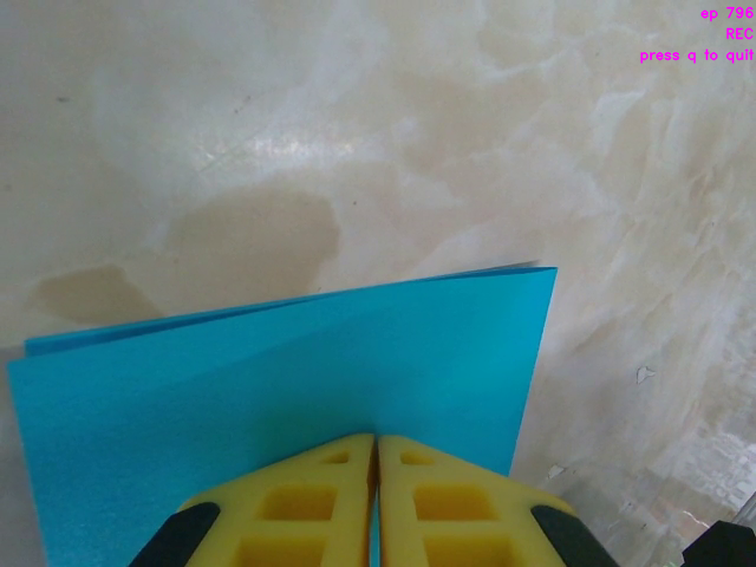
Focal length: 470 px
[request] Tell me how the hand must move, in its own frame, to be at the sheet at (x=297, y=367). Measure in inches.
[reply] 0.5 inches left, 1.0 inches up and 0.3 inches back.
